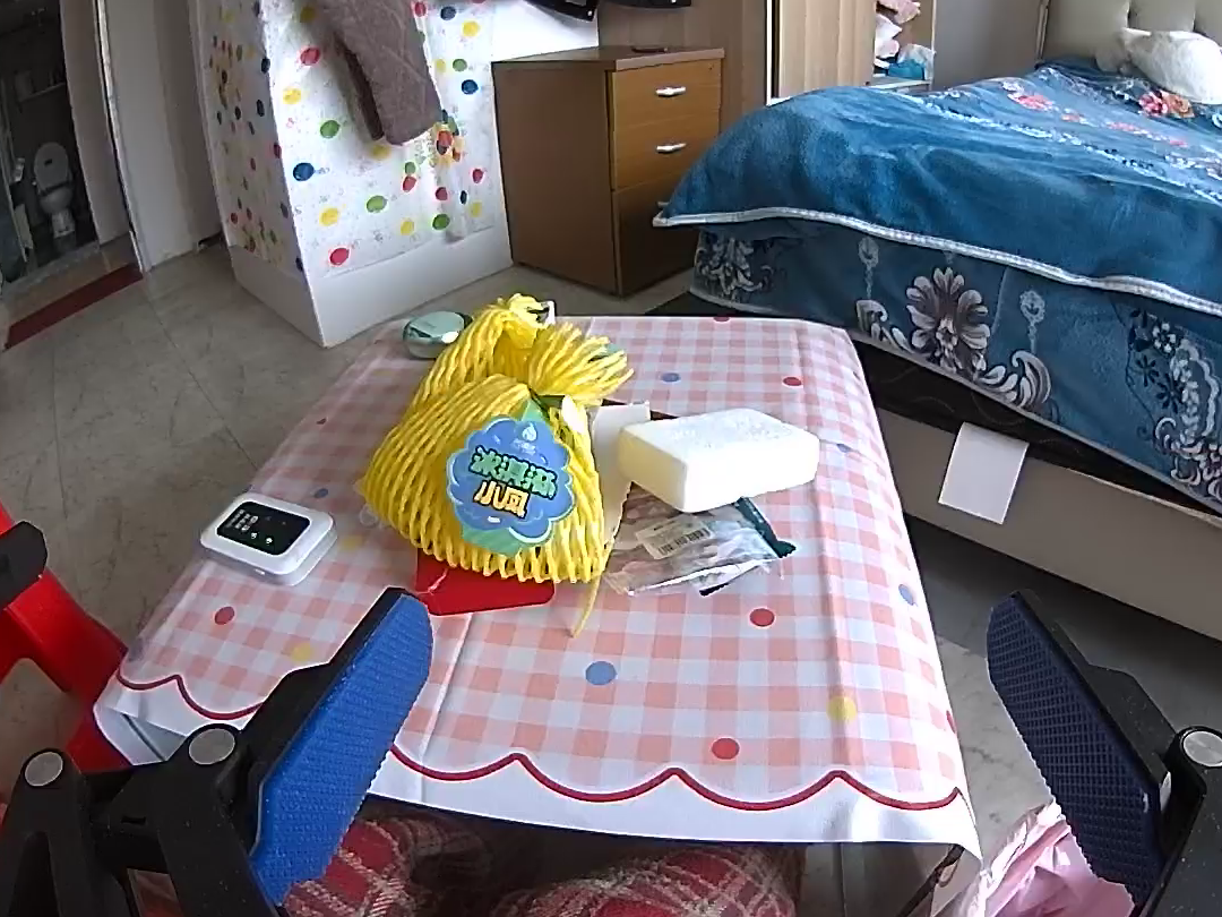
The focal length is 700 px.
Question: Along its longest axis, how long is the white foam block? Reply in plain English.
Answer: I'd guess 11.6 cm.

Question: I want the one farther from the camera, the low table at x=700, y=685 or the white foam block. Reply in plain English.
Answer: The white foam block is farther.

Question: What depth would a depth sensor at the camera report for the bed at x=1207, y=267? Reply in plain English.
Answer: It's roughly 48.8 cm from the lens.

